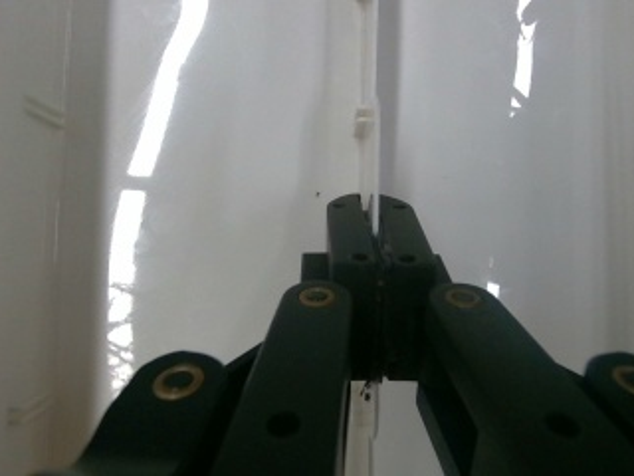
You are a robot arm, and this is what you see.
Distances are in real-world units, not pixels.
Estimate the distance that separates the spot at pixel <609, 145> and the spot at pixel <105, 383>. -> The distance from the spot at pixel <609, 145> to the spot at pixel <105, 383> is 22.4 centimetres.
Would you say the spot at pixel <609, 145> sits under 8.9 centimetres away from the camera? -> no
Is the spot at pixel <514, 22> at less than 7 centimetres from the camera? -> no
